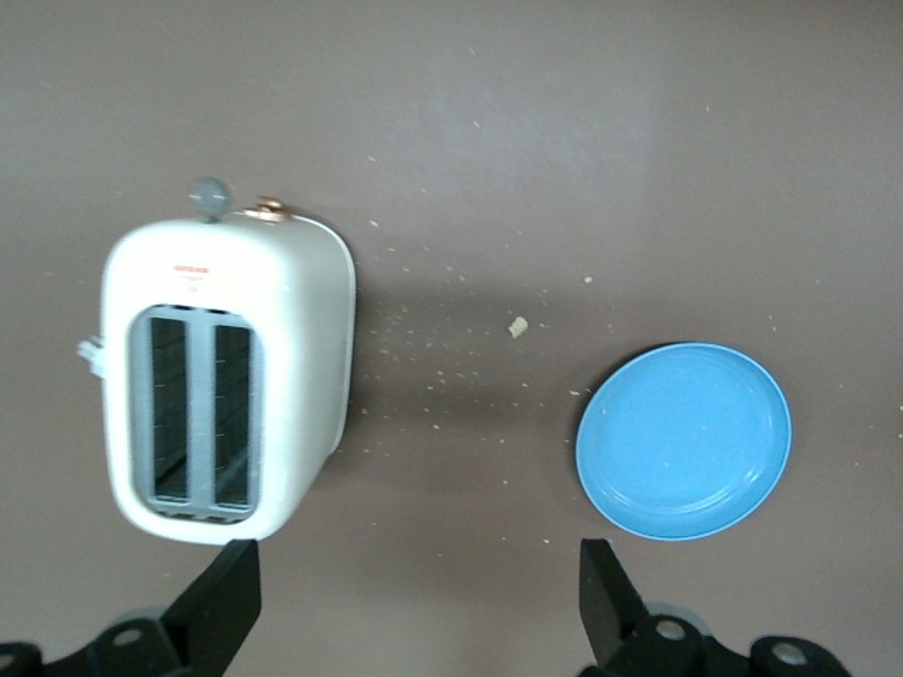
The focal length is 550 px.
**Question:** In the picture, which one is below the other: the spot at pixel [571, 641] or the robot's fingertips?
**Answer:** The spot at pixel [571, 641]

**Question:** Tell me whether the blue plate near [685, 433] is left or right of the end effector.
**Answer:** Right

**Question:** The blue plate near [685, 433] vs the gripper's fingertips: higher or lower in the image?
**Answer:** Higher

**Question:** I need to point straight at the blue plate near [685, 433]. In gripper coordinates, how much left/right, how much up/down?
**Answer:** Right: 8.9 in, down: 2.1 in

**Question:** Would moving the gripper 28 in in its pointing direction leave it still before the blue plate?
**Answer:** Nope

